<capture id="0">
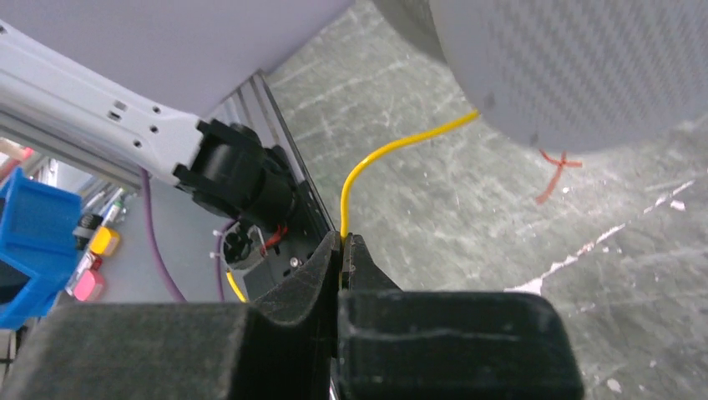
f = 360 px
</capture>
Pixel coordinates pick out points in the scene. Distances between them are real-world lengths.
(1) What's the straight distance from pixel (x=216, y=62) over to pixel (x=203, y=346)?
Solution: 65.1 centimeters
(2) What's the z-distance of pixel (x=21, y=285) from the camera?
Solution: 59.9 centimeters
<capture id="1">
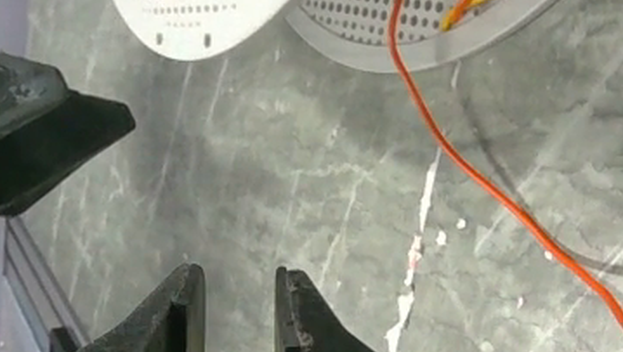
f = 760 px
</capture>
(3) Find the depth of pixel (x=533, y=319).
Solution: 18.3 centimeters
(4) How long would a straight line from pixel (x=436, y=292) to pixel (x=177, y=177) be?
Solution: 18.2 centimeters
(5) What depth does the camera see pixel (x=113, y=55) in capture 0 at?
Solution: 52.6 centimeters
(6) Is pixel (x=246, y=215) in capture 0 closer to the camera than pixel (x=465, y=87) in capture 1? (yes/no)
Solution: no
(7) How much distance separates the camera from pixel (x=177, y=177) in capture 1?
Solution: 36.0 centimeters
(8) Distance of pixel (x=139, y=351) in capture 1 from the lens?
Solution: 10.0 centimeters
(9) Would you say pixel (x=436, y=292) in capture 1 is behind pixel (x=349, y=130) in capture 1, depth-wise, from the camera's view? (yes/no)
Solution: no
